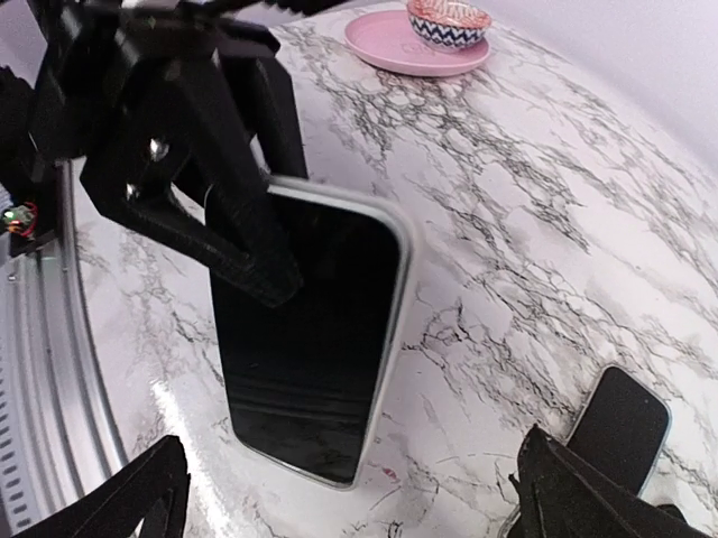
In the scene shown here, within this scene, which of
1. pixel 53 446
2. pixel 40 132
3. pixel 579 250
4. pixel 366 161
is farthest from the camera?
pixel 366 161

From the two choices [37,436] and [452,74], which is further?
[452,74]

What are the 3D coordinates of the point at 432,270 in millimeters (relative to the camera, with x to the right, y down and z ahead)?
(60, 3, 277)

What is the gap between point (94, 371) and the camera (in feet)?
0.761

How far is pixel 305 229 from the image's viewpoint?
0.362ft

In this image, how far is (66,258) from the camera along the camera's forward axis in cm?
28.4

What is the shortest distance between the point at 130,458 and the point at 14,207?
0.967ft

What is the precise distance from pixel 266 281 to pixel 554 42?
680 millimetres

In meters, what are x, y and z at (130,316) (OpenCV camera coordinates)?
(-0.163, 0.037, 0.255)

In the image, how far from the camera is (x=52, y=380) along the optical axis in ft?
0.739

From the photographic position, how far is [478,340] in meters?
0.248

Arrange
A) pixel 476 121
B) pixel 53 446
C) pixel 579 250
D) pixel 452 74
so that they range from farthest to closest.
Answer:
1. pixel 452 74
2. pixel 476 121
3. pixel 579 250
4. pixel 53 446

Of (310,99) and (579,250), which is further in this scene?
(310,99)

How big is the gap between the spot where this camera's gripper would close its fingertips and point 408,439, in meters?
0.135

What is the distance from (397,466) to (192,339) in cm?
15.8

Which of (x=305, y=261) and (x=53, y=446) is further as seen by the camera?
(x=53, y=446)

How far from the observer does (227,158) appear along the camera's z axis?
0.322 ft

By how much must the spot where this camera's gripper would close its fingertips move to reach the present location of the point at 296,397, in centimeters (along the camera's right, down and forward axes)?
(-2.2, 0.0, 5.4)

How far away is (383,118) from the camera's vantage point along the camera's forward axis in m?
0.374

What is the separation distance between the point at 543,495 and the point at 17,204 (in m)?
0.472

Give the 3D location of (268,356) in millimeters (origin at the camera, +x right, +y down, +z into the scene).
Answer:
(-31, 34, 142)

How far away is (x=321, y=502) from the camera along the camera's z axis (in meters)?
0.193

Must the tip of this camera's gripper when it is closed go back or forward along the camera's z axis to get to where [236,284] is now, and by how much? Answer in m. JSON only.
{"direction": "forward", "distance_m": 0.024}

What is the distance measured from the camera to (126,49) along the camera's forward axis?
8.1 centimetres

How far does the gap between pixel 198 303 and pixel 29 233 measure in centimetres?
21.5

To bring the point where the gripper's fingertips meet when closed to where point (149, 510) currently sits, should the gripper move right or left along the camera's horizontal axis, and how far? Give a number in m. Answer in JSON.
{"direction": "left", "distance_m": 0.050}
